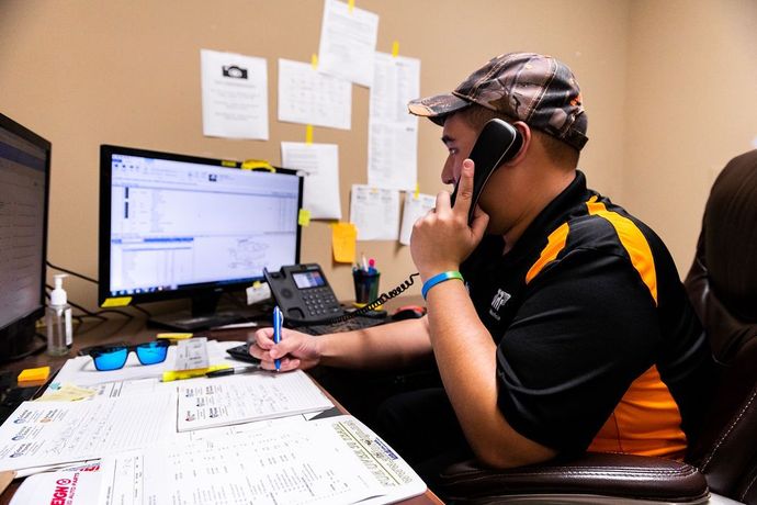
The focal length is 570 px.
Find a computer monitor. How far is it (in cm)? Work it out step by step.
Position in the image: (191, 231)
Edges: (101, 235), (298, 224)
Apparent span = sqrt((298 - 101)**2 + (235 - 224)**2) = 197 px
Real span ~ 44.6 cm
Depth = focal length * real span / apparent span = 570 * 44.6 / 197 = 129.0 cm
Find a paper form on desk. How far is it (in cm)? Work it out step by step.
Position in the image: (246, 399)
Edges: (179, 405), (321, 392)
Apparent span = sqrt((321 - 179)**2 + (405 - 392)**2) = 143 px
Real span ~ 21.5 cm
Depth = focal length * real span / apparent span = 570 * 21.5 / 143 = 85.7 cm
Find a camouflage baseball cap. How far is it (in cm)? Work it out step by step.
Position in the image: (519, 94)
Edges: (411, 101), (580, 101)
Apparent span = 580 - 411 = 169 px
Real span ~ 27.3 cm
Depth = focal length * real span / apparent span = 570 * 27.3 / 169 = 92.1 cm
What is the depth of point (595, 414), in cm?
77.5
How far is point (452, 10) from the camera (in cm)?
174.9
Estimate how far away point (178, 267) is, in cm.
127.0
